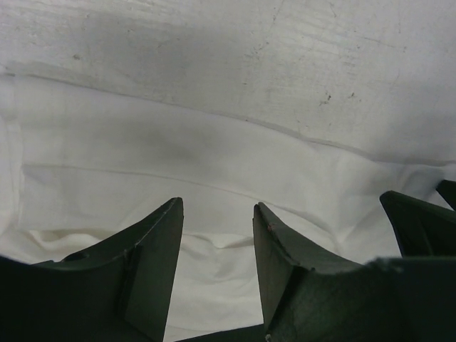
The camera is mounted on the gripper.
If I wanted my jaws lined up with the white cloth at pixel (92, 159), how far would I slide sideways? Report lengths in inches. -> 3.2 in to the left
